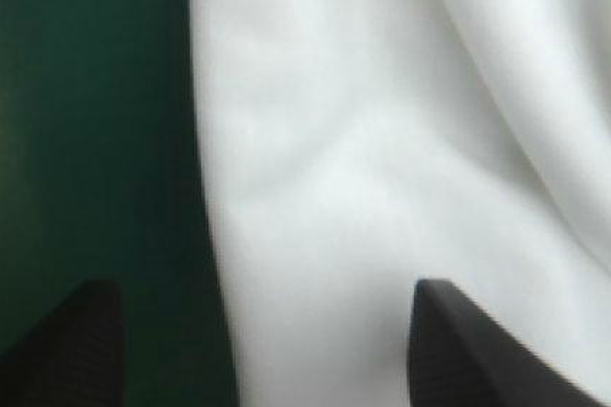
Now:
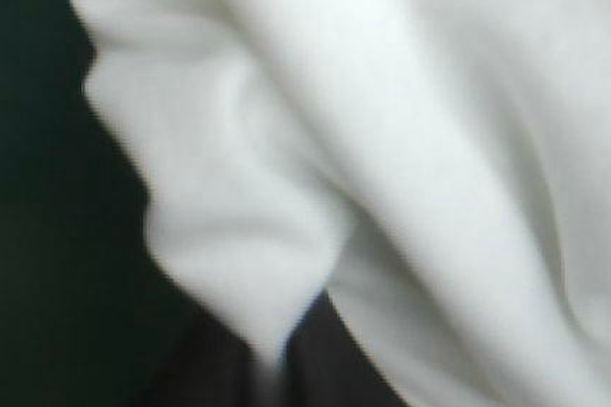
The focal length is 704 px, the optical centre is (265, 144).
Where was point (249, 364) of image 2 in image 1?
on the gripper
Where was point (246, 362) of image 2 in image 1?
on the gripper
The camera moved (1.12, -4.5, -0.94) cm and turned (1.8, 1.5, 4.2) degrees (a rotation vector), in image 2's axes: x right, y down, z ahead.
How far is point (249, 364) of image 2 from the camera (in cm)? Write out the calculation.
Same point in image 1: it moves with the camera, so can't triangulate
Depth by eye: about 9.5 cm
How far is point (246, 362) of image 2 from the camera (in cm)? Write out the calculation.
Same point in image 1: it moves with the camera, so can't triangulate
Depth by eye: about 9.2 cm
